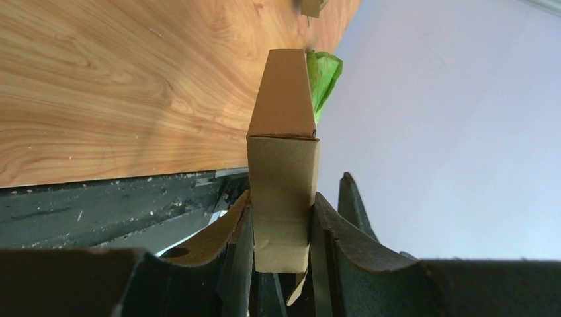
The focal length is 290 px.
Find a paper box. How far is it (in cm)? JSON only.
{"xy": [283, 143], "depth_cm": 10.2}
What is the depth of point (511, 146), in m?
0.751
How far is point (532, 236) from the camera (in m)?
0.740
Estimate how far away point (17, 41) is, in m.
0.128
